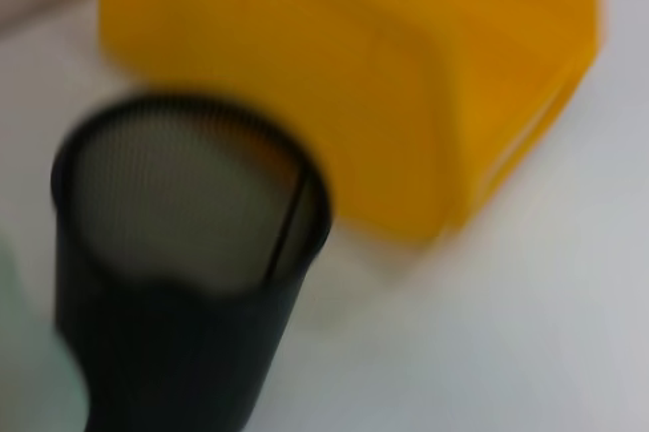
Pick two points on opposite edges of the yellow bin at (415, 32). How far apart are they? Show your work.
True span ≈ 21.6 cm
Opposite edges: (133, 69), (585, 69)
Span in pixels = 585 - 133 = 452 px
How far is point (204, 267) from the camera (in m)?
0.317
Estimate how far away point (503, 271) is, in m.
0.374
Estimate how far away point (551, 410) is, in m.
0.330
